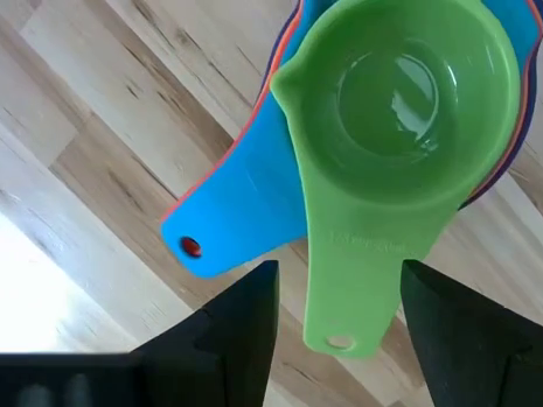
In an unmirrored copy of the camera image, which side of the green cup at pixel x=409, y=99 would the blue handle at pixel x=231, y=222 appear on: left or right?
Left
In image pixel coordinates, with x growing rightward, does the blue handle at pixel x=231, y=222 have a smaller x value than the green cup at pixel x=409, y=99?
Yes
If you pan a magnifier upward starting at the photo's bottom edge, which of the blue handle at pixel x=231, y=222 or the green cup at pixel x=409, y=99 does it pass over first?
The blue handle
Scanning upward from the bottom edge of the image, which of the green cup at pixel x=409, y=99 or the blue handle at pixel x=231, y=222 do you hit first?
The blue handle
